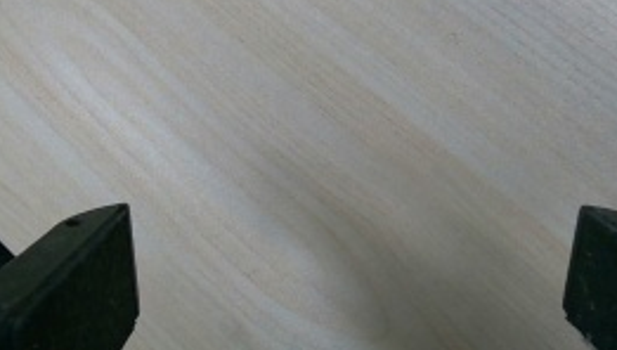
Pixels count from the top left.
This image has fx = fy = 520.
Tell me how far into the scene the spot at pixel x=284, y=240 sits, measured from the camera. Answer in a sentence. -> The z-distance from the camera to the spot at pixel x=284, y=240 is 14.2 centimetres.
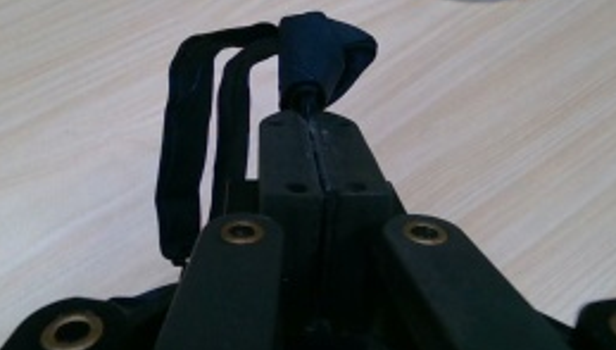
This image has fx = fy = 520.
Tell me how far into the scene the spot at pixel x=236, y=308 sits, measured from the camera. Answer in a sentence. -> The z-distance from the camera to the spot at pixel x=236, y=308 is 6.2 centimetres.
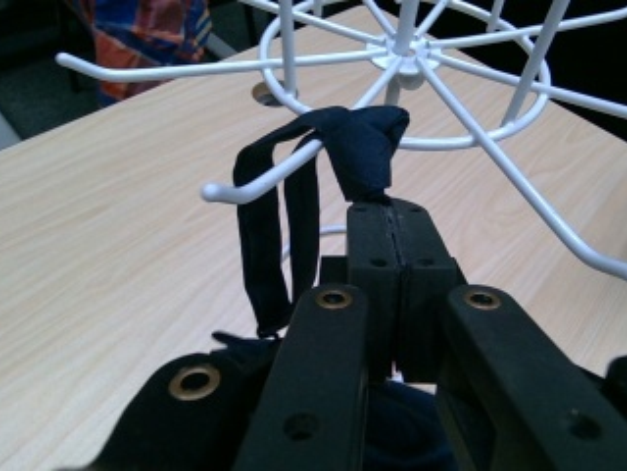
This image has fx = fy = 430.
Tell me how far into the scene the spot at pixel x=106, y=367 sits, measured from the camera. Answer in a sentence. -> The z-distance from the camera to the spot at pixel x=106, y=367 is 28.4 centimetres.
